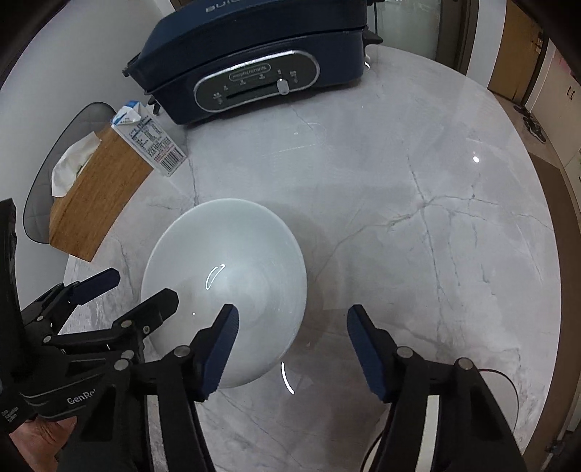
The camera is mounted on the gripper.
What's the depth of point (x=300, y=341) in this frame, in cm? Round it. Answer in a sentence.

From where the picture was taken, point (x=300, y=341) is about 17cm away.

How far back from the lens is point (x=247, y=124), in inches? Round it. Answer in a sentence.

Along the camera's viewing axis, point (x=247, y=124) is 10in out.

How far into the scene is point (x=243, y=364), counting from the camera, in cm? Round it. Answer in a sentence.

In this image, the depth of point (x=243, y=364) is roughly 13cm.

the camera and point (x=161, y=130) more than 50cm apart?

no

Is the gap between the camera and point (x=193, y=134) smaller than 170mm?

no

